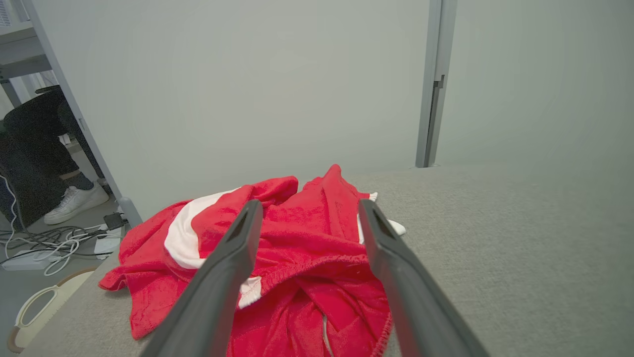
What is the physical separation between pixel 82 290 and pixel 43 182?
1.34m

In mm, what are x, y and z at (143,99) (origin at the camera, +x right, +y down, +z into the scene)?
(-466, -204, 656)

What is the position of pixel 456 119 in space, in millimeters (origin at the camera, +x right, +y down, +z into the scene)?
(410, -157, 693)

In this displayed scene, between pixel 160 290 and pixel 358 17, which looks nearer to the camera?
pixel 160 290

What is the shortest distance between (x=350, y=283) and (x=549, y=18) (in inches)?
32.36

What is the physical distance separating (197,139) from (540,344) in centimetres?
77.8

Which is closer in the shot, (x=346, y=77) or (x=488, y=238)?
(x=488, y=238)

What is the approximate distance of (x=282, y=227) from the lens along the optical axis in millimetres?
235

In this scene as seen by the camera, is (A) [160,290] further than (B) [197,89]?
No

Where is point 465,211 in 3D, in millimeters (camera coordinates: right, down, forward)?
(194, 49, 309)

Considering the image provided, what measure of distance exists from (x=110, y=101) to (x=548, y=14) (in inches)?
45.83

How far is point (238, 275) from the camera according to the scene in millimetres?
75

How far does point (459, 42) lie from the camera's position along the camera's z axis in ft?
1.97

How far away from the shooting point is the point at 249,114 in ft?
2.23

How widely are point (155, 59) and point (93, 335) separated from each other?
62.3cm

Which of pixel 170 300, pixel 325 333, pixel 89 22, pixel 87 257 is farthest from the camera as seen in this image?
pixel 87 257

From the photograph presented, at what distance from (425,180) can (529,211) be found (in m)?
0.14

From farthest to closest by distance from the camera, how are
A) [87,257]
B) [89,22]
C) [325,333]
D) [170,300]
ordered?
[87,257] > [89,22] > [170,300] > [325,333]

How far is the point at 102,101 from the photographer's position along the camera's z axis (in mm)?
653

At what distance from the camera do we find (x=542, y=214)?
286 millimetres

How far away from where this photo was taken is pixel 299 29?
589 millimetres

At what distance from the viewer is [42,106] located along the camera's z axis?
1.00 m

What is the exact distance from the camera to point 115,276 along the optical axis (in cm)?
25.8
